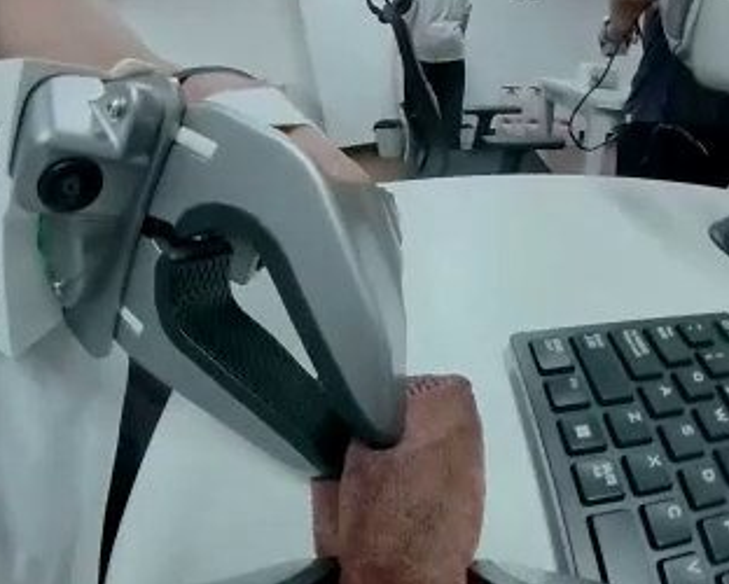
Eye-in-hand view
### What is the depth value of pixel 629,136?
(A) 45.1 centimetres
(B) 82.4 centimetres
(B) 82.4 centimetres

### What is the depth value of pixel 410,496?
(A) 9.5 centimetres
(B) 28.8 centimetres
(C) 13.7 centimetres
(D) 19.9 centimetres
(A) 9.5 centimetres

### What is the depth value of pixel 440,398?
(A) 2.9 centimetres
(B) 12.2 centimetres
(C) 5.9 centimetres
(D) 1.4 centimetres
(B) 12.2 centimetres

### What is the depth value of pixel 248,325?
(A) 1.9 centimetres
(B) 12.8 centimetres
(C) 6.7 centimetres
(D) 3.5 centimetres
(B) 12.8 centimetres

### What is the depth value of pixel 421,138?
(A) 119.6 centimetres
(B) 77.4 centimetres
(A) 119.6 centimetres

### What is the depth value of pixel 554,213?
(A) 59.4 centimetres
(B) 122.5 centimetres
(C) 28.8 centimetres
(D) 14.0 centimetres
(C) 28.8 centimetres

